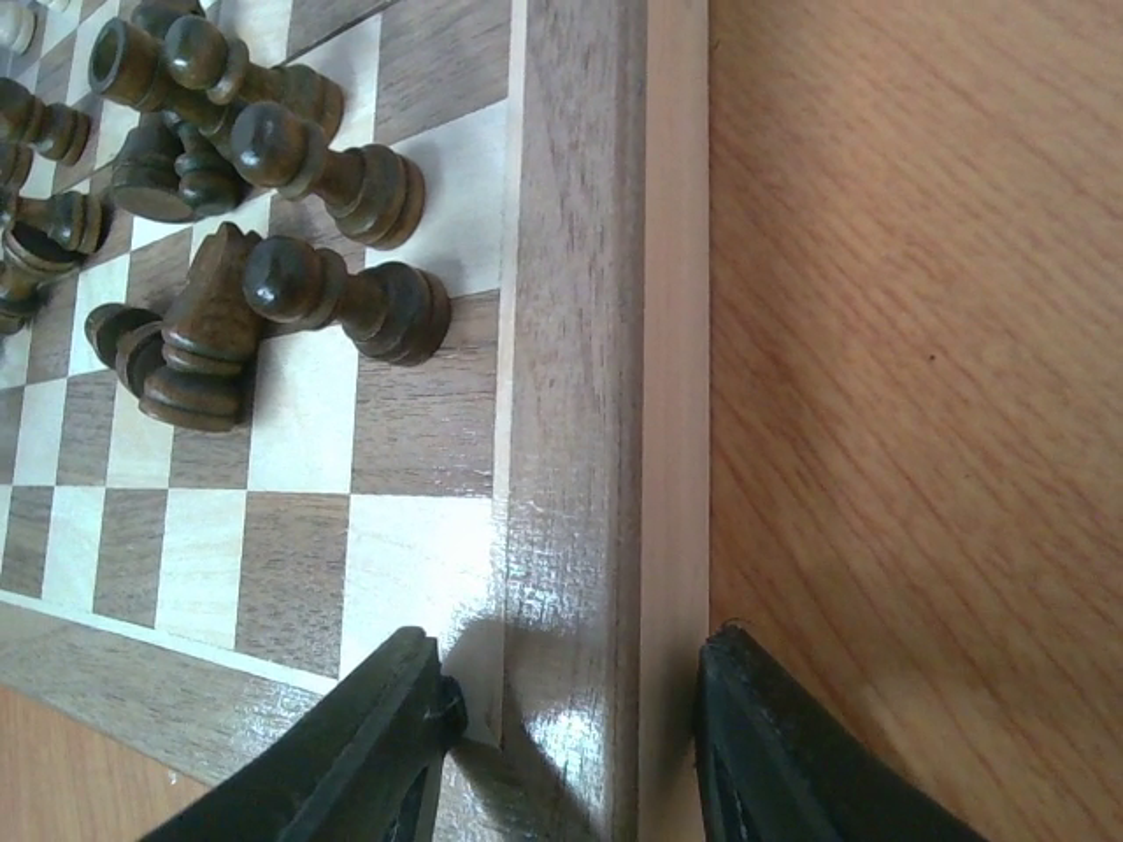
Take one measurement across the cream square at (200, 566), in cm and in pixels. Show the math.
Actual size ≈ 2.9 cm
Endpoints: (194, 639), (208, 489)
Size in pixels = √((208 − 194)² + (639 − 489)²) = 151 px
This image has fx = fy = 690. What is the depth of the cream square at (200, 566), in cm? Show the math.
Depth = focal length × actual size ÷ size in pixels = 690 × 2.9 ÷ 151 = 13.3 cm
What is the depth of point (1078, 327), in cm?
8.0
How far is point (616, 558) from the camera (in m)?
0.083
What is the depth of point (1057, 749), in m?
0.076
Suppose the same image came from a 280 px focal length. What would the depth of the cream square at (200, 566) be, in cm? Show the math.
Depth = focal length × actual size ÷ size in pixels = 280 × 2.9 ÷ 151 = 5.4 cm
